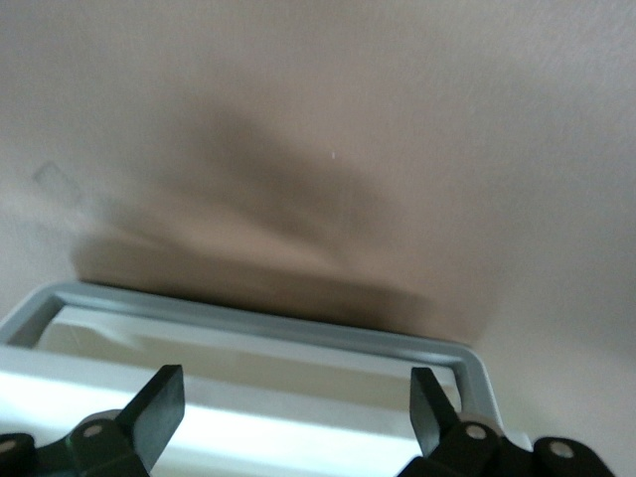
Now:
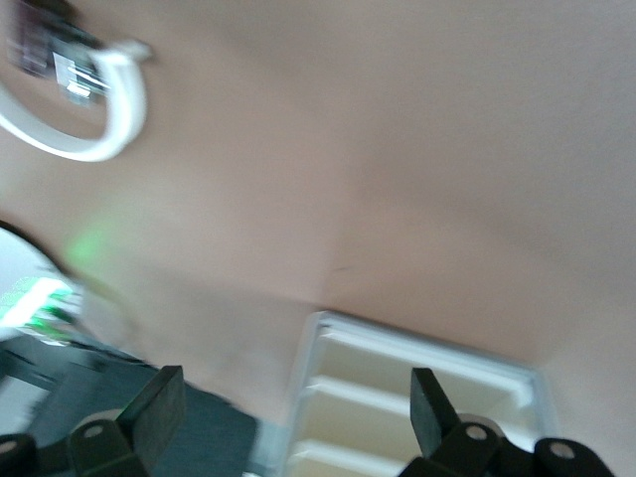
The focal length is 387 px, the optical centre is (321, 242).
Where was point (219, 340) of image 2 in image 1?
out of view
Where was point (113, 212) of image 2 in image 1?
out of view
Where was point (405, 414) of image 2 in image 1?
[184, 474]
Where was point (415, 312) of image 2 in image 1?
[214, 258]
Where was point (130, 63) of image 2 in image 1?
out of view
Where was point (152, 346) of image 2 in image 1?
out of view
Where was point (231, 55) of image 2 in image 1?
out of view
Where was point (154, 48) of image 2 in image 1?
out of view
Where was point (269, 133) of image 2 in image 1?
out of view
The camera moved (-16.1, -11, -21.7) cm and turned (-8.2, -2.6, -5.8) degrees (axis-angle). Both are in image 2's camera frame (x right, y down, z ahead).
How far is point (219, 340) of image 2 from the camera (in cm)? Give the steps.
In image 1: out of view, so can't triangulate
Depth ≈ 60.4 cm
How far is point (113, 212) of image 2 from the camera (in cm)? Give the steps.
In image 1: out of view, so can't triangulate
Depth ≈ 43.9 cm
